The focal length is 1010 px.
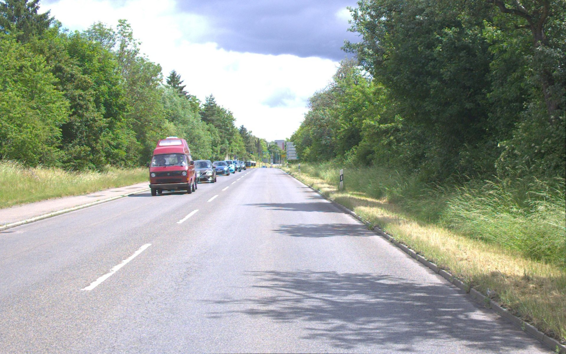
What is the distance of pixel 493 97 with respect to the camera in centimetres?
2888

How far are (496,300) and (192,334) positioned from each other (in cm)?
347

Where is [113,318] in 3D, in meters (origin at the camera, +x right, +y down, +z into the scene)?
(-1.58, 1.36, 9.53)

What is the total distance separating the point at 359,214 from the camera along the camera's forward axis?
2699cm

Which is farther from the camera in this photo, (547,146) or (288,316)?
(547,146)

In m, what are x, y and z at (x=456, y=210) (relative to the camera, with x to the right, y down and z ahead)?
(4.02, 0.85, 23.13)

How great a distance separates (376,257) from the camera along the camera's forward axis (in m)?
15.6

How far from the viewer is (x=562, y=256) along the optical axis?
49.3 feet

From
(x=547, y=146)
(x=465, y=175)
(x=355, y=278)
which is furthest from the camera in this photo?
(x=465, y=175)

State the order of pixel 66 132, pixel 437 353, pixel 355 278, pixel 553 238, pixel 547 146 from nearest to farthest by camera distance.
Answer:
pixel 437 353 < pixel 355 278 < pixel 553 238 < pixel 547 146 < pixel 66 132

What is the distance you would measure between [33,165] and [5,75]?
509 cm

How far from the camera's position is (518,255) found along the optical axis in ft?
50.2

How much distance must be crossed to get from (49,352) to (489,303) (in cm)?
478

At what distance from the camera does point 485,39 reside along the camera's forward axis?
27664 millimetres

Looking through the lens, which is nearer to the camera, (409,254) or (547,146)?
(409,254)

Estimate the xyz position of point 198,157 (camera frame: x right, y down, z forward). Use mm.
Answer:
(-3742, -728, 45687)

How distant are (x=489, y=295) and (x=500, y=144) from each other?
56.6 ft

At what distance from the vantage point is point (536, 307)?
30.2ft

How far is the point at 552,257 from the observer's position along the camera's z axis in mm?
15336

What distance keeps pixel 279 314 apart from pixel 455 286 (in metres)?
3.11

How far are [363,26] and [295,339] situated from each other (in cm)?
2578

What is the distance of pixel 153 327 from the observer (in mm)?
9117
